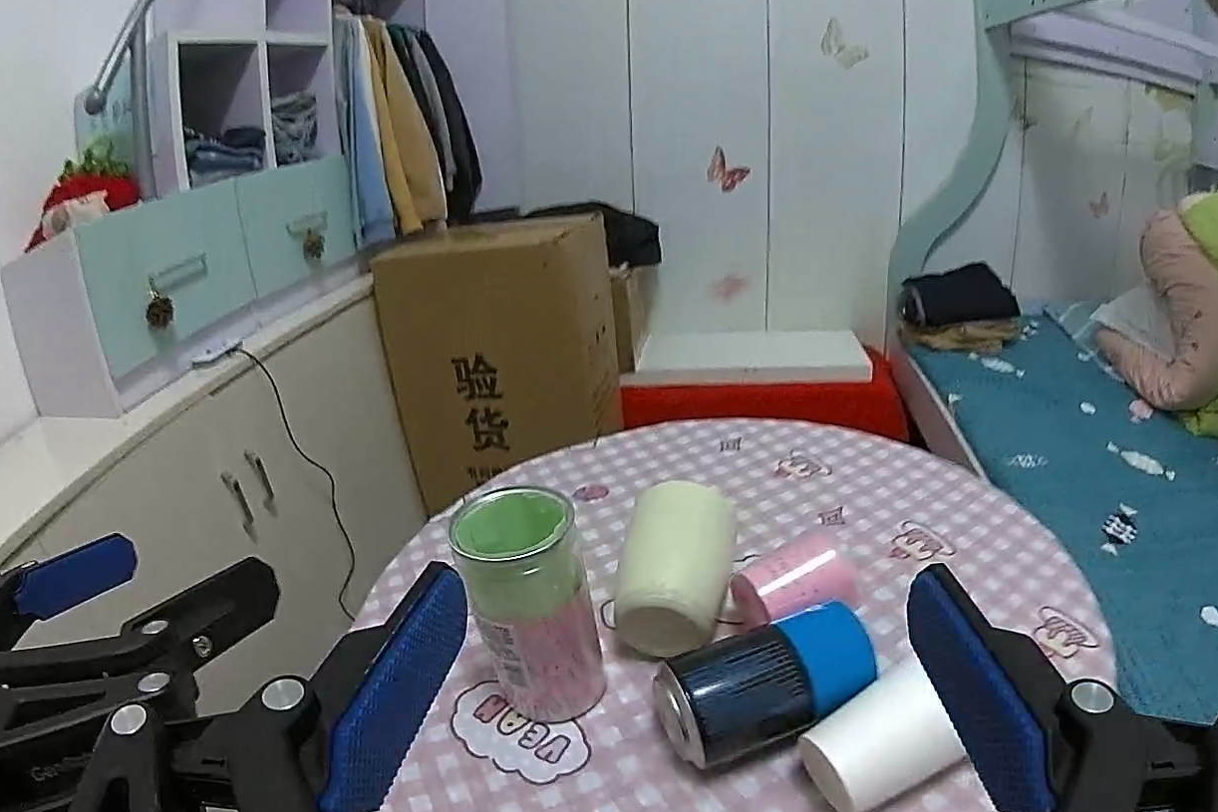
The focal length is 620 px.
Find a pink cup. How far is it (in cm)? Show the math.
Location: (807, 573)
Edges: (730, 590), (851, 564)
Size in the image = sqrt((851 - 730)^2 + (590 - 564)^2) = 124 px
Actual size ≈ 7.9 cm
Depth = focal length * actual size / size in the image = 620 * 7.9 / 124 = 39.5 cm
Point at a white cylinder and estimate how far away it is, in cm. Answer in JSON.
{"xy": [674, 568], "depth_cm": 36.3}
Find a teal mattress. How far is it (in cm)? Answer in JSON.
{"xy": [1178, 537], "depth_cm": 78.7}
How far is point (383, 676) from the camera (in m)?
0.078
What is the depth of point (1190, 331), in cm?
108.3
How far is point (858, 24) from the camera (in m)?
1.458
